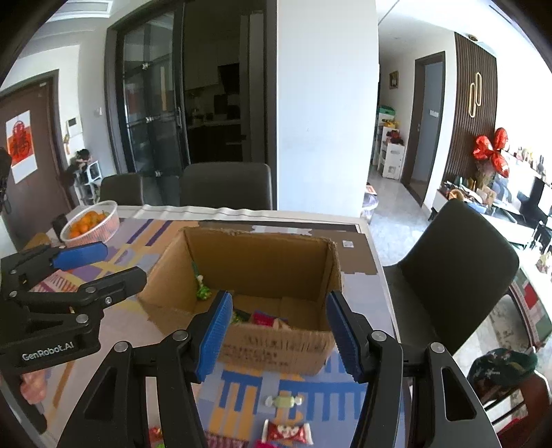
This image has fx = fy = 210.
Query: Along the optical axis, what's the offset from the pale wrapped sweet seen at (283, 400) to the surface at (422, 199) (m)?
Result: 2.19 meters
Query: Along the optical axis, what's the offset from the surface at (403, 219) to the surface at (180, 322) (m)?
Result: -1.86 meters
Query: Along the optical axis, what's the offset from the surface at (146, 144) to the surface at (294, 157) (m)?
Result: -0.20 meters
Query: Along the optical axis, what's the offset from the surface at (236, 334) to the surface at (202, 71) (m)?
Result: 2.35 meters
